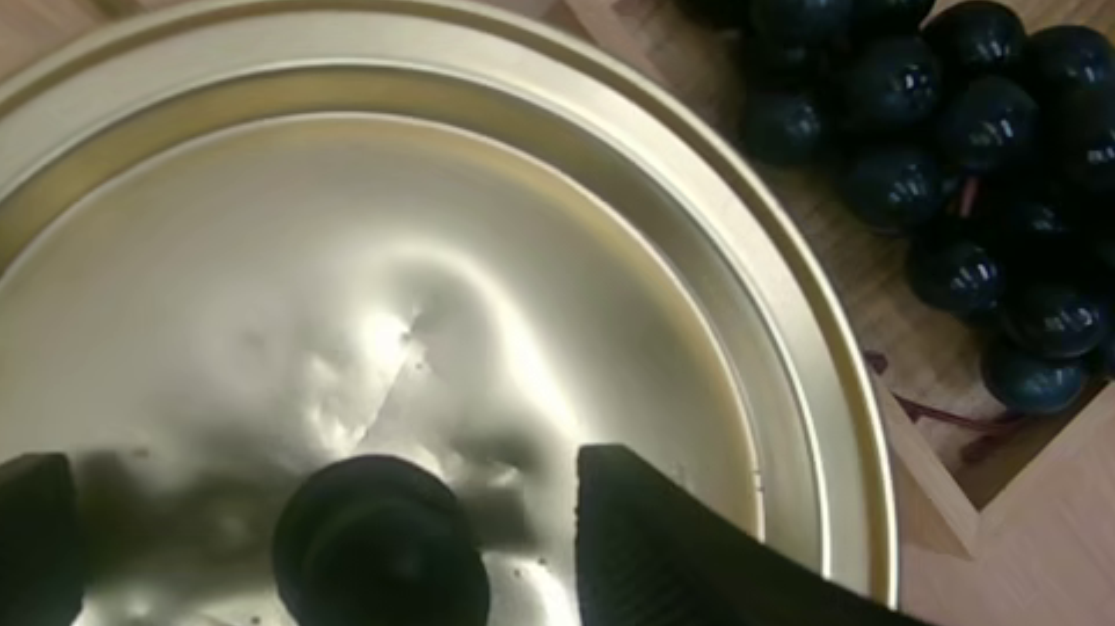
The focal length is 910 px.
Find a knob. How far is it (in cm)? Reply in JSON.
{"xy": [379, 573], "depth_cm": 10.5}
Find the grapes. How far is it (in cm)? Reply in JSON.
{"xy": [923, 91], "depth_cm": 18.5}
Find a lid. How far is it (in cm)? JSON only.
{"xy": [365, 279], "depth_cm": 13.7}
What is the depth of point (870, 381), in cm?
14.7
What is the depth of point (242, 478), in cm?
12.7
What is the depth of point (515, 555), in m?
0.134
